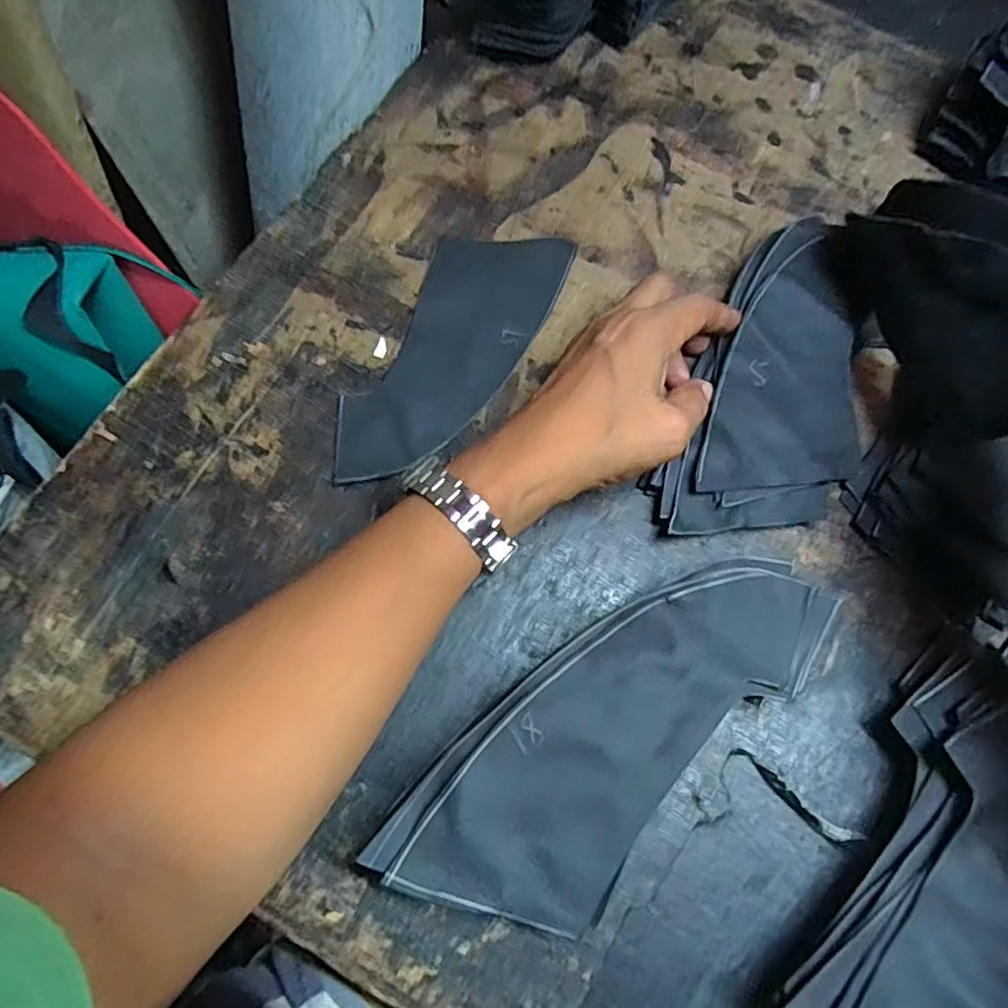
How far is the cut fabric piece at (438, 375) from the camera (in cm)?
33.3
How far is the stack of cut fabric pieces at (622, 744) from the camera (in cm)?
26.7
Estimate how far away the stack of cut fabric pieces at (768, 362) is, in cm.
32.5
